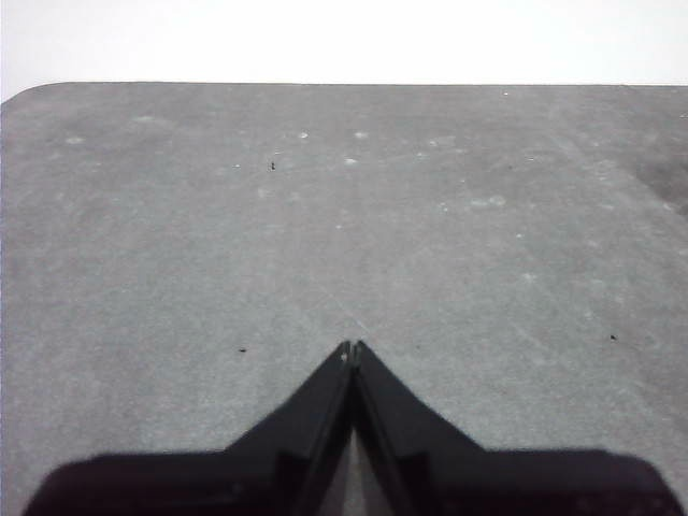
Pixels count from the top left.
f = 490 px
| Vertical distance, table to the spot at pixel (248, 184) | 0.000 m. |
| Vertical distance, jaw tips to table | 0.104 m. |
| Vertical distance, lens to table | 0.203 m. |
